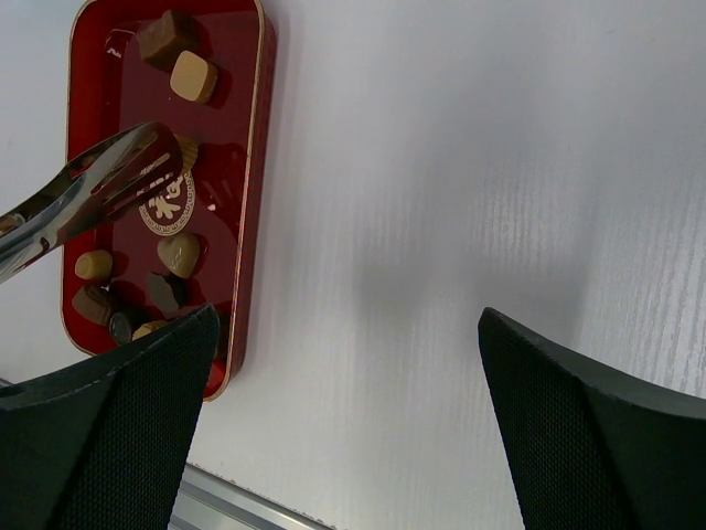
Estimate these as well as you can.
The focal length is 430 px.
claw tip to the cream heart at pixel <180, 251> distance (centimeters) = 16
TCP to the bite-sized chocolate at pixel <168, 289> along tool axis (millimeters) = 77
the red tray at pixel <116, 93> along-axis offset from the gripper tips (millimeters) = 200
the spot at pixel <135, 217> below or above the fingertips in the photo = above
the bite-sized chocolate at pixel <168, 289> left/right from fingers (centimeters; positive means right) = -11
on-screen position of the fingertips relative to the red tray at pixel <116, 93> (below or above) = below
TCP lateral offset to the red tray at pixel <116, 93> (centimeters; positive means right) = -16
